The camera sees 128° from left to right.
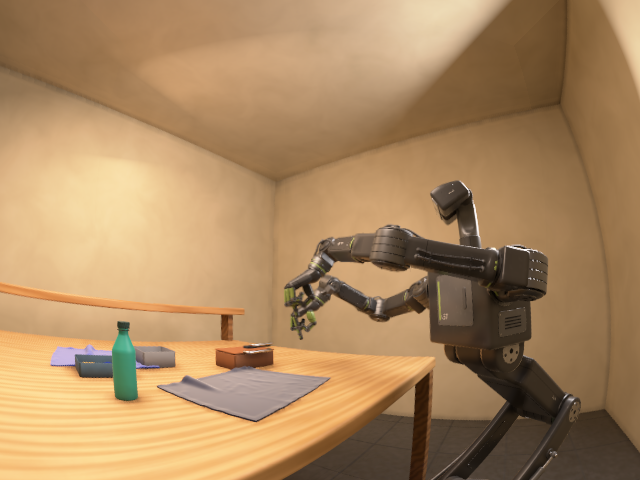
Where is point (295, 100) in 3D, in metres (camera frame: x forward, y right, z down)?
(2.075, -0.193, -1.097)

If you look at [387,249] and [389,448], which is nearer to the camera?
[387,249]

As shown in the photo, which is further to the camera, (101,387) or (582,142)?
(582,142)

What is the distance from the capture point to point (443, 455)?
1313 mm

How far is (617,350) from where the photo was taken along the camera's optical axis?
43.49 inches

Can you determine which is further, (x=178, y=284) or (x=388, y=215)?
(x=388, y=215)

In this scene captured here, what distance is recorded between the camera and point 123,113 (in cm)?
195.0

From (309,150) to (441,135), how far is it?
4.317ft

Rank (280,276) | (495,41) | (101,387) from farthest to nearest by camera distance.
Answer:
1. (280,276)
2. (495,41)
3. (101,387)

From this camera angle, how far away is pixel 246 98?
79.37 inches

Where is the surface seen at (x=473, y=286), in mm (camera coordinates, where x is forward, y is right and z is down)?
(626, 374, 113)

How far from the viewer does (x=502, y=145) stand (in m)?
2.03

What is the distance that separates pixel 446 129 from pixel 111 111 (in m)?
3.03

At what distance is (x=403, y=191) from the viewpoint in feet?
8.29

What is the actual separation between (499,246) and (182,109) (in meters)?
2.80

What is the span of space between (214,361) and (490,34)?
2364 millimetres

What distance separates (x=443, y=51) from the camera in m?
1.49

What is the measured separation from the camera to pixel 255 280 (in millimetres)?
3060

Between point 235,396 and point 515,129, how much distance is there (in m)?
2.70

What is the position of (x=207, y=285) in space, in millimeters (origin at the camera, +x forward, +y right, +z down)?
(2545, -1060, 429)

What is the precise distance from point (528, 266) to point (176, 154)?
2778mm

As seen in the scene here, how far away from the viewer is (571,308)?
150.6cm

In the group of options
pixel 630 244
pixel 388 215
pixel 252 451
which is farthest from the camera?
pixel 388 215
